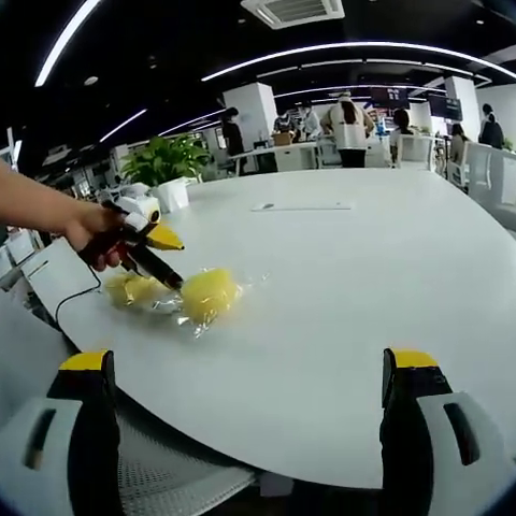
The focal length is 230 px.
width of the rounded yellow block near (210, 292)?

roughly 8.1 centimetres

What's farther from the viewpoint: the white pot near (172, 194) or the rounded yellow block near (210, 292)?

the white pot

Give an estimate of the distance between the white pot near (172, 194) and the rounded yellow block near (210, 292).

roughly 69.4 centimetres

